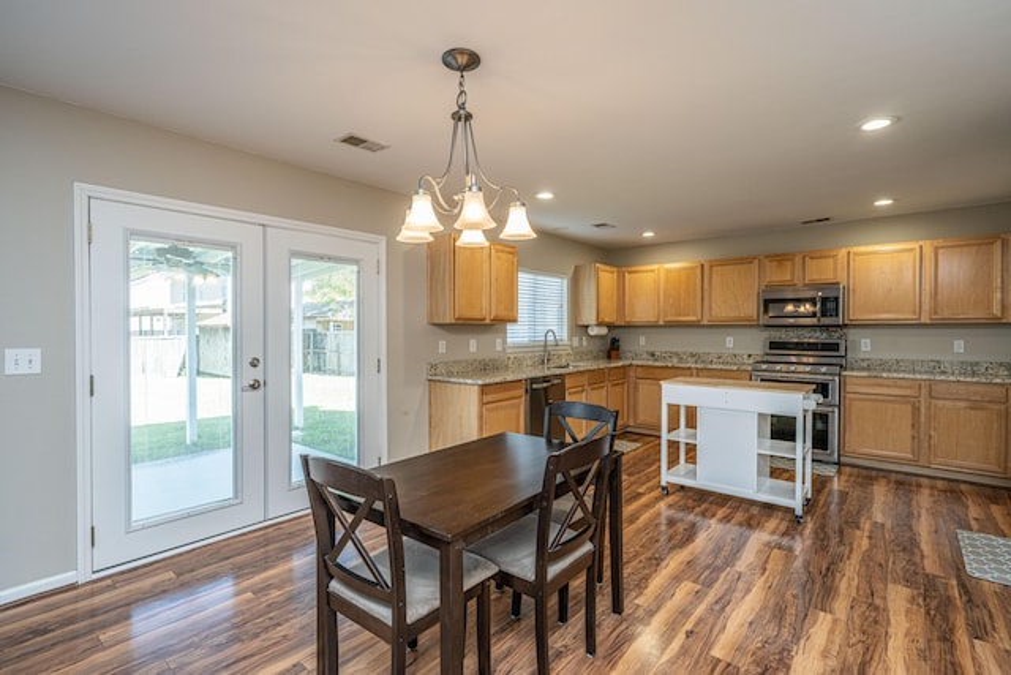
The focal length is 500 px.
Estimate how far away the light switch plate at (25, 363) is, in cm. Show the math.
Opposite edges: (3, 361), (42, 361)
Physical size ≈ 18.7 cm
Size in the image = 42 - 3 = 39 px
Depth = focal length × physical size / size in the image = 500 × 18.7 / 39 = 239.7 cm
